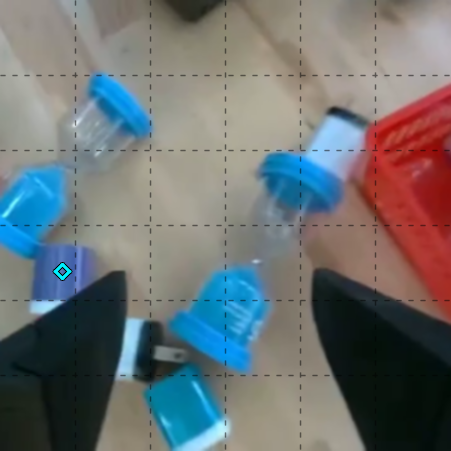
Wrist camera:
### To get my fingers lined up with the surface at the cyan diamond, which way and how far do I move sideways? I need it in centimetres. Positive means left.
7.4

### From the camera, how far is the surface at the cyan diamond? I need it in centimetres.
20.2

